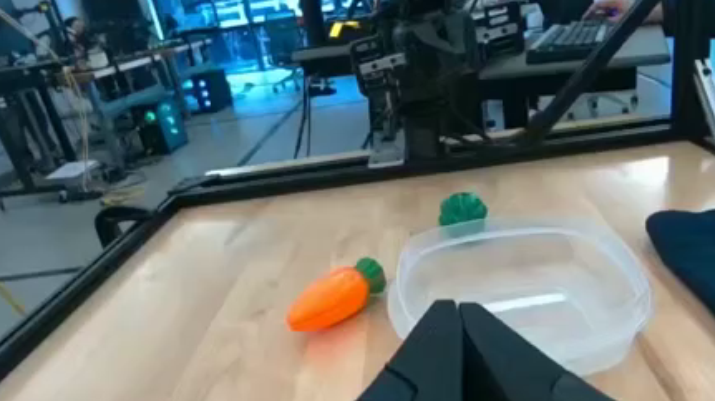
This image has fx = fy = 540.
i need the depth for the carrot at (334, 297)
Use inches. Maybe 17.0 in.
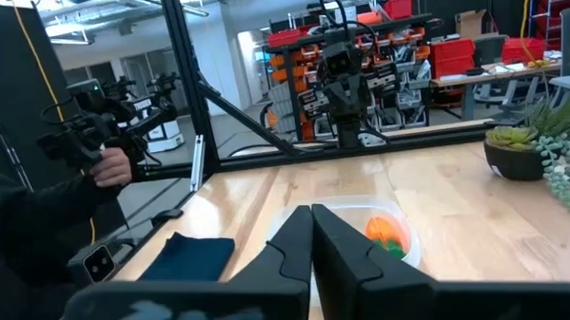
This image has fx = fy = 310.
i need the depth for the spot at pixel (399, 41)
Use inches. Maybe 80.0 in.
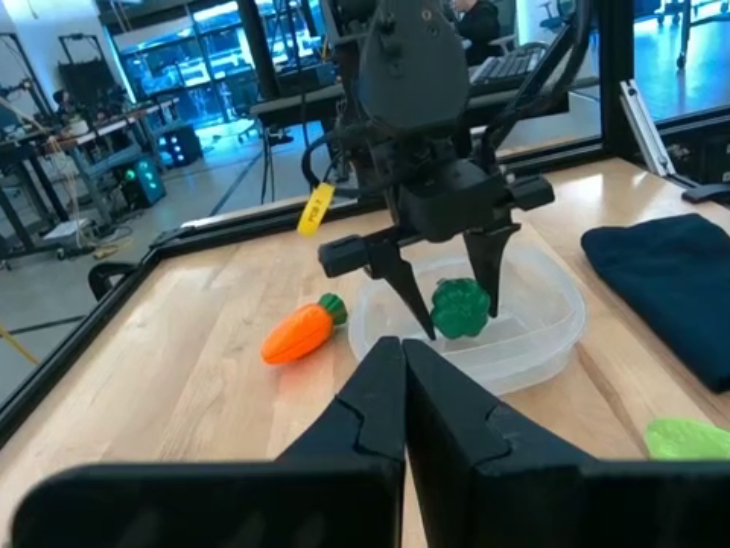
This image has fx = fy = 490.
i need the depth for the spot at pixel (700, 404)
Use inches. Maybe 11.9 in.
